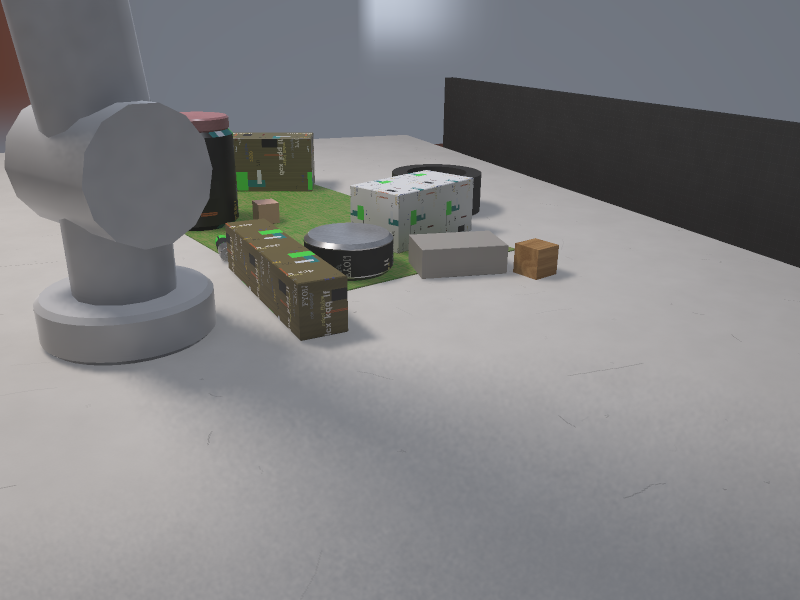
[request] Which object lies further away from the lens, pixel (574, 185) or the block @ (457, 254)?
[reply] pixel (574, 185)
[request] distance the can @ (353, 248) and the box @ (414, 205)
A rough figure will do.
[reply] 5 in
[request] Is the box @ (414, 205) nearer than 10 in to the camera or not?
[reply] no
